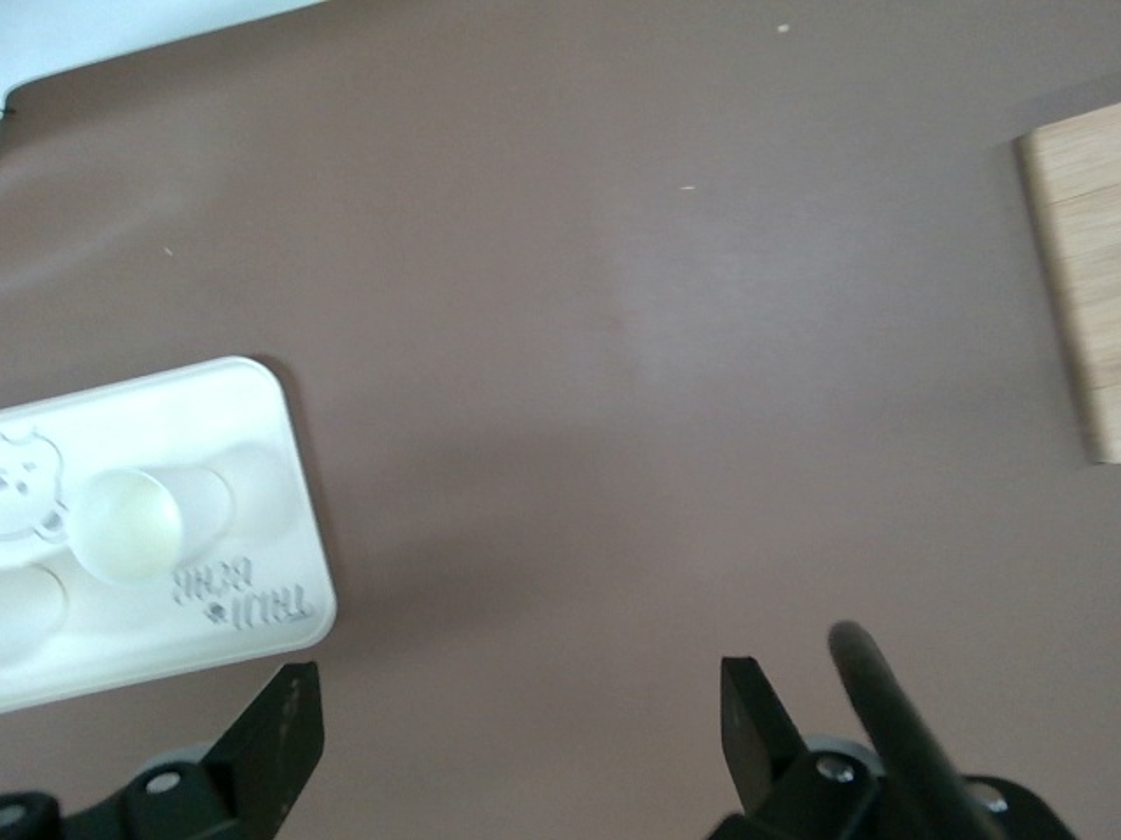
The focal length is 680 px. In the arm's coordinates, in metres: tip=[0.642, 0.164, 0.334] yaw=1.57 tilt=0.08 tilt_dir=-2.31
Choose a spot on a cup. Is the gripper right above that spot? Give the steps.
Cup: pixel (137, 524)
Going straight down, the gripper lands at: (574, 477)
Offset right in the image ≈ -0.303 m
Offset up in the image ≈ -0.025 m
Image right, in the arm's axes = (cos(yaw), sin(yaw)) = (cos(1.57), sin(1.57)) = (0.001, 1.000)
Image up, in the arm's axes = (-sin(yaw), cos(yaw)) = (-1.000, 0.001)
Move = offset right × image right + offset up × image up = -0.303 × (0.001, 1.000) + (-0.025) × (-1.000, 0.001) = (0.025, -0.303) m
Target = tip + move = (0.642, 0.164) + (0.025, -0.303) = (0.667, -0.139) m
Length of the move = √(0.025² + (-0.303)²) = 0.304 m
Lined up (within 0.02 m)? 0.304 ≥ 0.02, so no
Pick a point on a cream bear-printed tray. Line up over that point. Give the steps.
Cream bear-printed tray: pixel (254, 595)
Going straight down, the gripper lands at: (574, 477)
Offset right in the image ≈ -0.242 m
Offset up in the image ≈ -0.089 m
Image right, in the arm's axes = (cos(yaw), sin(yaw)) = (cos(1.57), sin(1.57)) = (0.001, 1.000)
Image up, in the arm's axes = (-sin(yaw), cos(yaw)) = (-1.000, 0.001)
Move = offset right × image right + offset up × image up = -0.242 × (0.001, 1.000) + (-0.089) × (-1.000, 0.001) = (0.089, -0.242) m
Target = tip + move = (0.642, 0.164) + (0.089, -0.242) = (0.731, -0.078) m
Length of the move = √(0.089² + (-0.242)²) = 0.258 m
Lined up before moving (within 0.02 m)? 0.258 ≥ 0.02, so no
